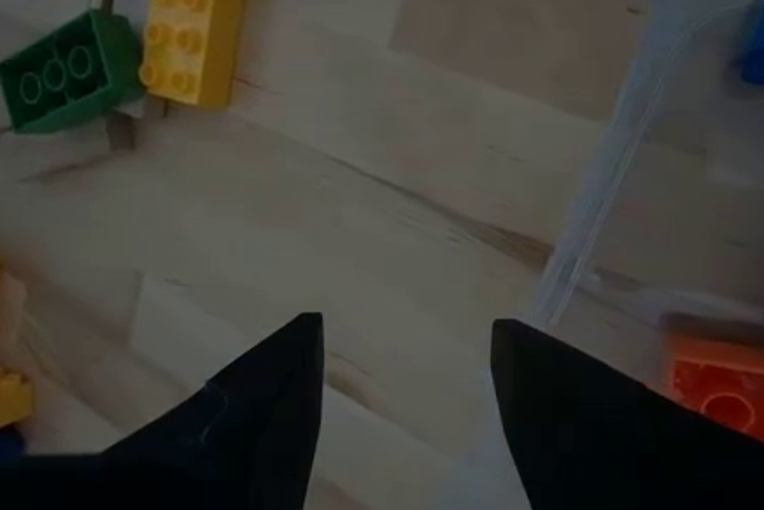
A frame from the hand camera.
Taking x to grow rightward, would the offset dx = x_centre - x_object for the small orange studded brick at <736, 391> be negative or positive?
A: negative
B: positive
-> A
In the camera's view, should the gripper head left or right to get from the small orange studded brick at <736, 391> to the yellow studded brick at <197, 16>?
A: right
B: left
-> B
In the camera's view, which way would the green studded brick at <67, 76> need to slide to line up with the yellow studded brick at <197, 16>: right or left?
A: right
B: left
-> A
